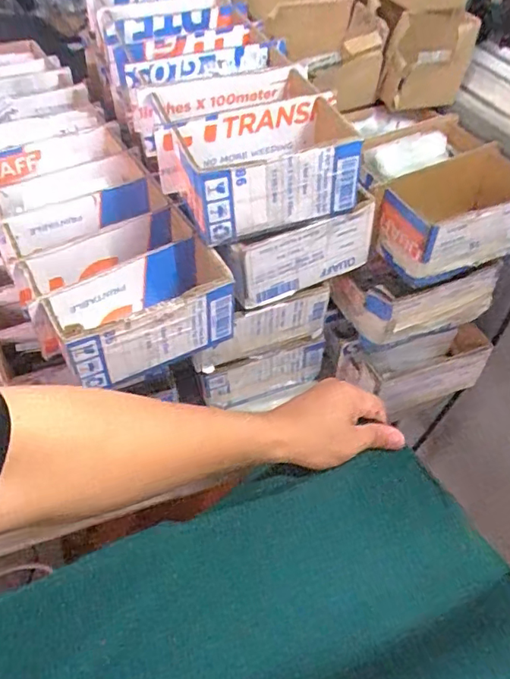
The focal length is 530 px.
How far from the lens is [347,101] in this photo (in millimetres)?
647

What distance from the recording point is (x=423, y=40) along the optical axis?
62.8 centimetres

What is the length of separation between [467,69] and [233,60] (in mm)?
286

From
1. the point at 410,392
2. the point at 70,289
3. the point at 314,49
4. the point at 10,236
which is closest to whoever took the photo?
the point at 70,289

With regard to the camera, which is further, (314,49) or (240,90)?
(314,49)

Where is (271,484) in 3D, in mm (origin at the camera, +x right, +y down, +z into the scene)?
(14, 126, 457)

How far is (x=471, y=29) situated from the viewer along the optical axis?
599mm

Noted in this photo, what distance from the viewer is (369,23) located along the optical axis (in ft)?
2.134

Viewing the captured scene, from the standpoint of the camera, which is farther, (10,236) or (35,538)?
(35,538)

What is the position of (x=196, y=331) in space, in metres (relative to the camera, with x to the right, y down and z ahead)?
(-0.052, -0.007, 0.473)

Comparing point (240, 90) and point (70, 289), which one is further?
point (240, 90)

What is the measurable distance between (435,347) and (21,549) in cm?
53.1

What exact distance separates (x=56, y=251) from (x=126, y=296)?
0.243 ft

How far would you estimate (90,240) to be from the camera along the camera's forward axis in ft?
1.623

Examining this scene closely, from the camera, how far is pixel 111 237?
1.657 ft

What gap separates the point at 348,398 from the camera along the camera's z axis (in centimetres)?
46.2

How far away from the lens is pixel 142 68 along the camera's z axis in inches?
22.26

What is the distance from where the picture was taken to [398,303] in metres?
0.555

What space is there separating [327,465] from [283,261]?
0.201m

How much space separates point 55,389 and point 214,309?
0.168 meters

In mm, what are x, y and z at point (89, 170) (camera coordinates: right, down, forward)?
(-182, -187, 581)

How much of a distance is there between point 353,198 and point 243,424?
0.244 metres

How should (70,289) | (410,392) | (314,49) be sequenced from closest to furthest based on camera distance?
1. (70,289)
2. (410,392)
3. (314,49)
